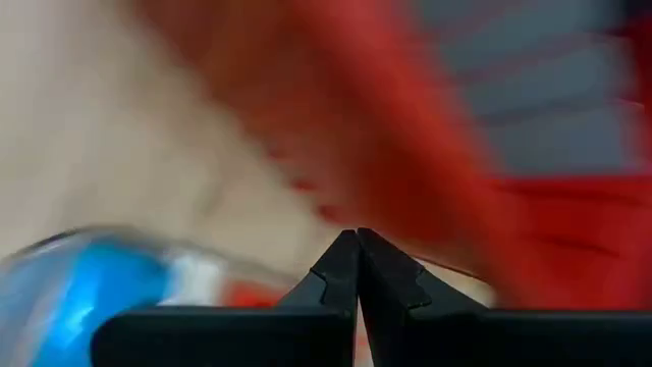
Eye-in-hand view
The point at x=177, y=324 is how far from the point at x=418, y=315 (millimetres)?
Best guess: 38 mm.
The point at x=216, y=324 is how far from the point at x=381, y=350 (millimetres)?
Best guess: 54 mm.
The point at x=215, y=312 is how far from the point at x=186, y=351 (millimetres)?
Best guess: 5 mm.
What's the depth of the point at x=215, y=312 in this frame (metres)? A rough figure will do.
Approximately 0.03 m.
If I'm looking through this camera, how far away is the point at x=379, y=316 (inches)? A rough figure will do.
About 3 in.
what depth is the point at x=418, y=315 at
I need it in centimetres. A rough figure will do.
The depth is 6 cm.
